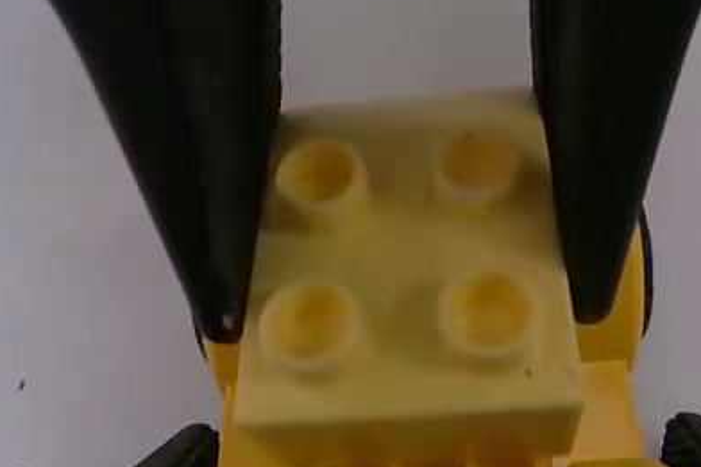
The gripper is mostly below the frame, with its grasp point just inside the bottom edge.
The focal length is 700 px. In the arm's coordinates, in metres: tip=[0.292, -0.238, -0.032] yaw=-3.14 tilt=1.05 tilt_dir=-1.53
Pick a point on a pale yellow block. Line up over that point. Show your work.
Pale yellow block: at (397, 303)
Going straight down, the gripper lands at: (442, 460)
Error right in the image ≈ -0.002 m
Error up in the image ≈ 0.007 m
Image right, in the arm's axes = (cos(yaw), sin(yaw)) = (cos(-3.14), sin(-3.14)) = (-1.000, -0.002)
Image up, in the arm's axes = (-sin(yaw), cos(yaw)) = (0.002, -1.000)
Move = error right × image right + error up × image up = -0.002 × (-1.000, -0.002) + 0.007 × (0.002, -1.000) = (0.002, -0.007) m
New position = tip + move = (0.292, -0.238) + (0.002, -0.007) = (0.294, -0.245) m
Distance to move = √(0.002² + (-0.007)²) = 0.007 m
Lined up to begin with (within 0.02 m)? 0.007 < 0.02, so yes
